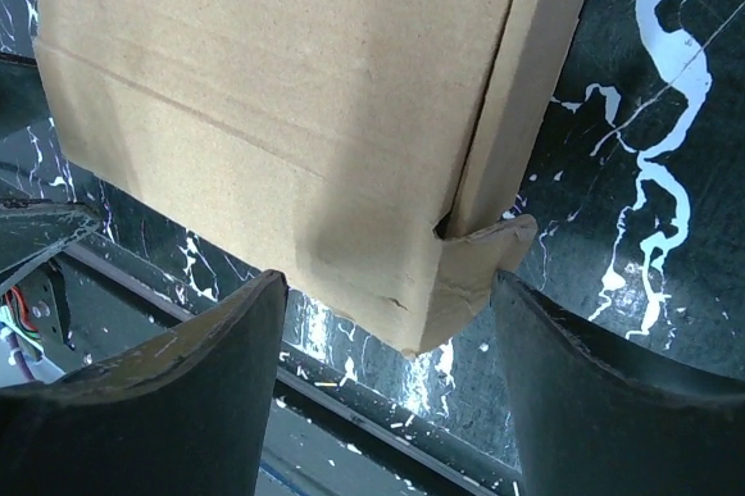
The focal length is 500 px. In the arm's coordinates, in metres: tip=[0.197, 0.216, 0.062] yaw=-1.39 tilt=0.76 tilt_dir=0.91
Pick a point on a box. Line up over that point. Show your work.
Box: pixel (318, 85)
Going straight down, the gripper lands at: (390, 284)
Gap right in the image ≈ -0.012 m
Gap up in the image ≈ 0.058 m
Image right, in the arm's axes = (cos(yaw), sin(yaw)) = (cos(-1.39), sin(-1.39)) = (0.180, -0.984)
Image up, in the arm's axes = (-sin(yaw), cos(yaw)) = (0.984, 0.180)
Move = gap right × image right + gap up × image up = -0.012 × (0.180, -0.984) + 0.058 × (0.984, 0.180) = (0.055, 0.022) m
Goal = tip + move = (0.197, 0.216) + (0.055, 0.022) = (0.252, 0.238) m
Length of the move = √(0.055² + 0.022²) = 0.059 m
Lined up before the move (within 0.02 m)? 0.059 ≥ 0.02, so no
